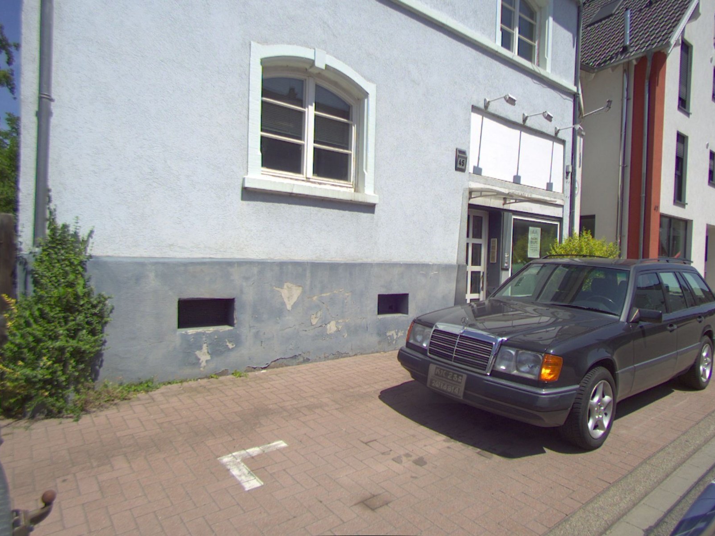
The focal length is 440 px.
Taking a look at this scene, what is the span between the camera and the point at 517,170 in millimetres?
8241

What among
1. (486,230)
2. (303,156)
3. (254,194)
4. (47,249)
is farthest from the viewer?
(486,230)

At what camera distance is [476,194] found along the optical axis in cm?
754

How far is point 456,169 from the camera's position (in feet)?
23.4

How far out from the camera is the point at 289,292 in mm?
5348

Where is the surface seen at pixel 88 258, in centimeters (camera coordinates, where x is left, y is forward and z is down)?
(246, 414, -8)

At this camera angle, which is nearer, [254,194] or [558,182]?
[254,194]

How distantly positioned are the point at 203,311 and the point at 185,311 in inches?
7.4

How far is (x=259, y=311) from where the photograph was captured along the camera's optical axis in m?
5.12

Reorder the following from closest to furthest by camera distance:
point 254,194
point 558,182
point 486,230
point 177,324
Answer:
point 177,324 < point 254,194 < point 486,230 < point 558,182

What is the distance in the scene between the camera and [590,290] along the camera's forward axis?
6375mm

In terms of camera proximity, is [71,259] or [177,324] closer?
[71,259]

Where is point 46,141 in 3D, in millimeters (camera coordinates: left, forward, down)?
(2674, 3887, -1046)

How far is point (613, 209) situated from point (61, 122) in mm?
14284

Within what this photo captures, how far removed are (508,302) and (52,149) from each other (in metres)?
4.47

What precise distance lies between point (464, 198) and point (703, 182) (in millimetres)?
12776

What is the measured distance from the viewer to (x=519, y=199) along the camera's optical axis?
7.84 metres

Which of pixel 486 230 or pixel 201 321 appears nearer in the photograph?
pixel 201 321

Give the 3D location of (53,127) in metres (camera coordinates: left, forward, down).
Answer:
(2.68, 3.98, -1.19)

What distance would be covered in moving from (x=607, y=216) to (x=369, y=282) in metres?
11.0

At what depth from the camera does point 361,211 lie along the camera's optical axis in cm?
605

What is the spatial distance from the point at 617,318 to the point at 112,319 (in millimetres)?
4545

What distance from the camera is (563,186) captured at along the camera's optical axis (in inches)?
365
